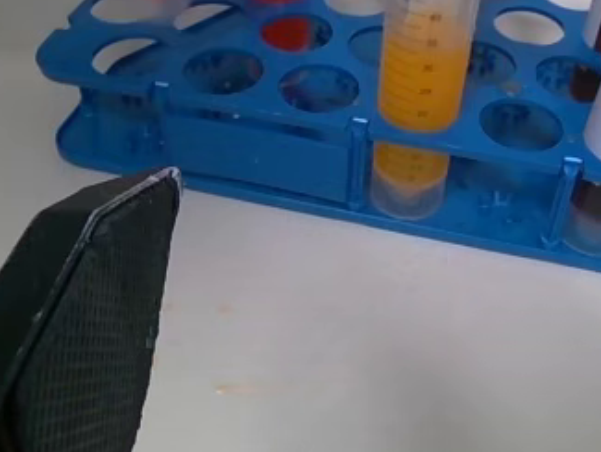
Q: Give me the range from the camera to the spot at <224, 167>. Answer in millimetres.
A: 265 mm
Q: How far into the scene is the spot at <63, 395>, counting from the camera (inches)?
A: 2.7 in
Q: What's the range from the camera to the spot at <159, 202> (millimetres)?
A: 93 mm
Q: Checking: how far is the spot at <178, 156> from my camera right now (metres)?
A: 0.266 m
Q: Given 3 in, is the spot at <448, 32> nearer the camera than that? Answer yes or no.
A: no
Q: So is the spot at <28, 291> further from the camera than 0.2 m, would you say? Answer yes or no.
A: no
